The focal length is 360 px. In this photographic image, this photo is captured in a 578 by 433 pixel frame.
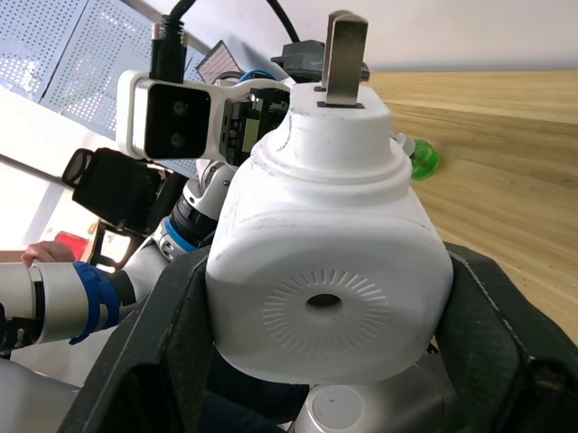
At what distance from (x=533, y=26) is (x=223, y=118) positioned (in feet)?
1.05

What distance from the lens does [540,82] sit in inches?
14.43

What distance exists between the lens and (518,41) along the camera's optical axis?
36.0 centimetres

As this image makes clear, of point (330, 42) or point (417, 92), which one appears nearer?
point (330, 42)

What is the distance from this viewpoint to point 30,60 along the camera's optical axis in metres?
1.27

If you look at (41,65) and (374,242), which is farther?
(41,65)

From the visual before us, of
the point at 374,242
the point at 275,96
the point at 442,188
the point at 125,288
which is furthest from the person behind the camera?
the point at 442,188

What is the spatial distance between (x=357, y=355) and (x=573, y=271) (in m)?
0.28

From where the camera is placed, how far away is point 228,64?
3.733 feet

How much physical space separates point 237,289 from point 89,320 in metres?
0.28

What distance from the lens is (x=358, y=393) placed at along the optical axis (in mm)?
409

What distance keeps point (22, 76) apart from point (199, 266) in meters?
1.63

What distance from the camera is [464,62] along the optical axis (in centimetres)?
45.2

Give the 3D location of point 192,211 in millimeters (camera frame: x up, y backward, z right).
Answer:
(3, -324, -88)

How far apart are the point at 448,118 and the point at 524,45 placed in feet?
0.37

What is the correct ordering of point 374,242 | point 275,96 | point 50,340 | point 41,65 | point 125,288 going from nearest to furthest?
point 374,242, point 275,96, point 50,340, point 125,288, point 41,65

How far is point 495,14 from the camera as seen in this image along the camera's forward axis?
0.34 m

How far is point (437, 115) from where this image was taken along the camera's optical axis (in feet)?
1.54

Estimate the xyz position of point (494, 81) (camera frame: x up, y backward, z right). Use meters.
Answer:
(0.160, -0.416, 0.247)

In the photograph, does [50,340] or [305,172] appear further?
[50,340]

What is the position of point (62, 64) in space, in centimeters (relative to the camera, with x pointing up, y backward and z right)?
(56.5, -130.3, -84.3)

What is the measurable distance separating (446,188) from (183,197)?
0.967 feet

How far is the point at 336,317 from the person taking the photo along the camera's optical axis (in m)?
0.09
